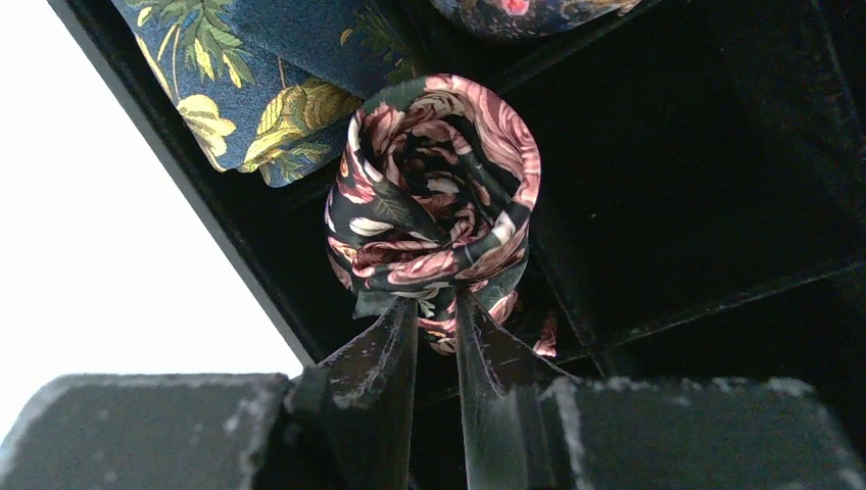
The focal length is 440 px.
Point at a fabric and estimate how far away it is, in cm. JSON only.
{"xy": [431, 198], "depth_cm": 12.8}
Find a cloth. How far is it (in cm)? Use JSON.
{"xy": [497, 19], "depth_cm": 11.4}
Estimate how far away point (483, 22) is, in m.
0.12
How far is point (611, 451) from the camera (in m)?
0.03
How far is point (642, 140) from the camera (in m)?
0.14
